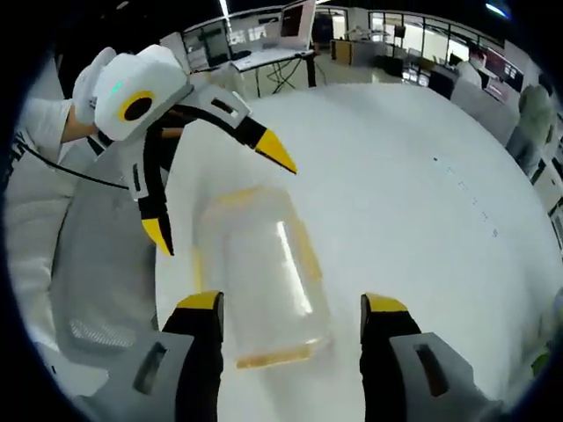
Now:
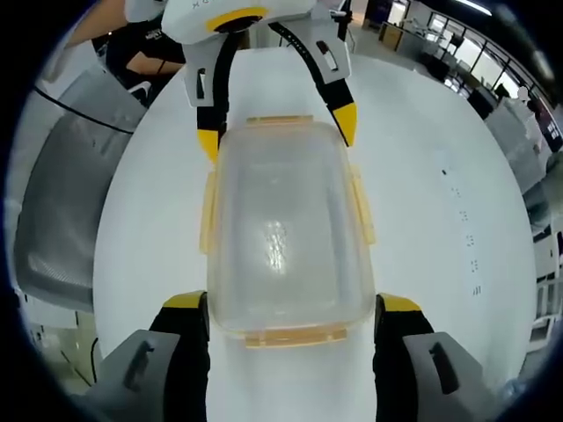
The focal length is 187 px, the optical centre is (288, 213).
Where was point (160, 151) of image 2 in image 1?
[207, 206]
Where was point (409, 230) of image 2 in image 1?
[429, 210]
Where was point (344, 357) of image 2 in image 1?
[425, 313]
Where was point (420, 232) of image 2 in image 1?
[437, 209]
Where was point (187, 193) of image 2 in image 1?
[257, 234]
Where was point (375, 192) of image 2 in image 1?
[396, 193]
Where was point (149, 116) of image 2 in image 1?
[175, 178]
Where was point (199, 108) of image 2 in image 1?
moved
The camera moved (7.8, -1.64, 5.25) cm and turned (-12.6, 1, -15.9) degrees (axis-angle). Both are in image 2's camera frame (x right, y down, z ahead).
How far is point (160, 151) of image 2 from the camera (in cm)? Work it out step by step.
Match in image 1: (207, 206)
Lens distortion: too large to triangulate
Depth by eye ≈ 23.6 cm
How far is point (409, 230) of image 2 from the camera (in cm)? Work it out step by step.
Match in image 1: (429, 210)
Lens distortion: too large to triangulate
Depth by eye ≈ 19.6 cm
